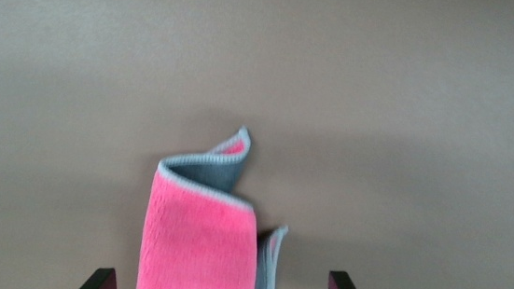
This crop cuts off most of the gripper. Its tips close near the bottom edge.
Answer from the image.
the towel at (206, 277) along-axis offset from the gripper tips	8 cm
lateral correction for the towel at (206, 277)	left
